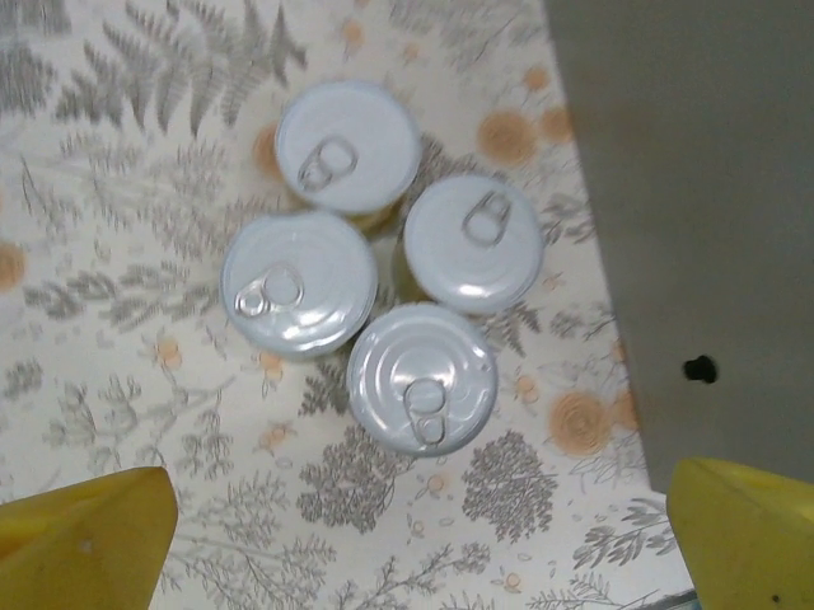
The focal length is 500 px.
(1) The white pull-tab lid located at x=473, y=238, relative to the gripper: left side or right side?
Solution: right
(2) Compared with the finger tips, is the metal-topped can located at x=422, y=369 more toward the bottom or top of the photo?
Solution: top
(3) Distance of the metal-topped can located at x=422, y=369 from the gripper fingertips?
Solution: ~14.6 cm
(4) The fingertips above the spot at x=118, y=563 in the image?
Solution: yes
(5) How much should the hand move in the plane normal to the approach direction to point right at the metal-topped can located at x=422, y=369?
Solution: right by 0.3 cm, down by 6.0 cm
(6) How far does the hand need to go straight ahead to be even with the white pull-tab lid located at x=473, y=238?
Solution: ~17.5 cm
